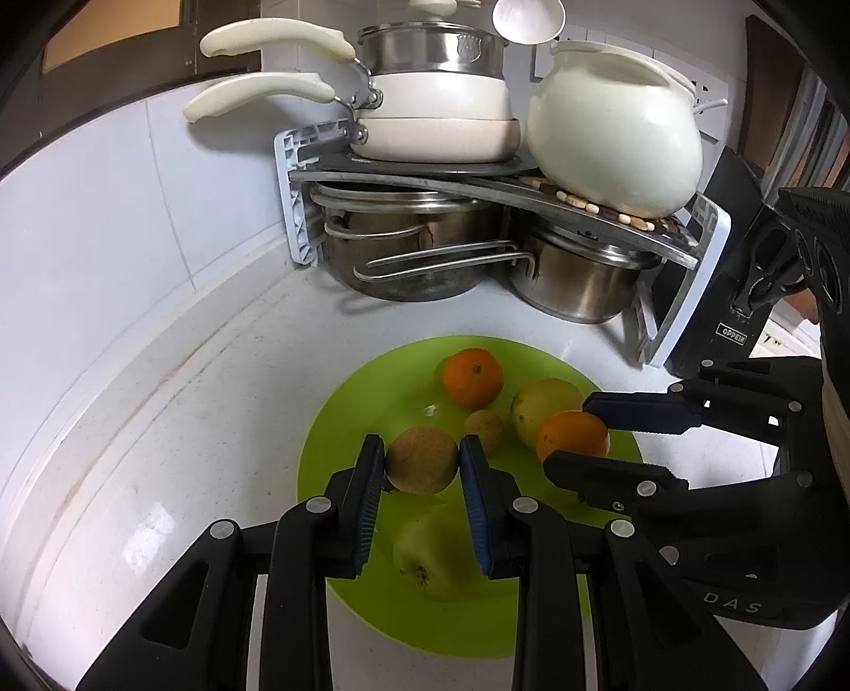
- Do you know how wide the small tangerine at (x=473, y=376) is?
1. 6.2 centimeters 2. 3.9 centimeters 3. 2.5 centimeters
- 2
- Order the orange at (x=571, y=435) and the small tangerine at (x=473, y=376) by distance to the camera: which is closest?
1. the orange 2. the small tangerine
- 1
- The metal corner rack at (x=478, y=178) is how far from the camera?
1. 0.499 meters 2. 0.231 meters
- 2
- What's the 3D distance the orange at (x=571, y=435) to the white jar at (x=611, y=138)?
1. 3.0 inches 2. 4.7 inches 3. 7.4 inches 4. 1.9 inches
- 3
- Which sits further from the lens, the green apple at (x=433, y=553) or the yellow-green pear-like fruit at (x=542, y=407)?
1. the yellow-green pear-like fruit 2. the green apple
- 1
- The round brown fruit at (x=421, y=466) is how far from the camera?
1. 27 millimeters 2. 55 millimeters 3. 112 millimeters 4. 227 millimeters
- 3
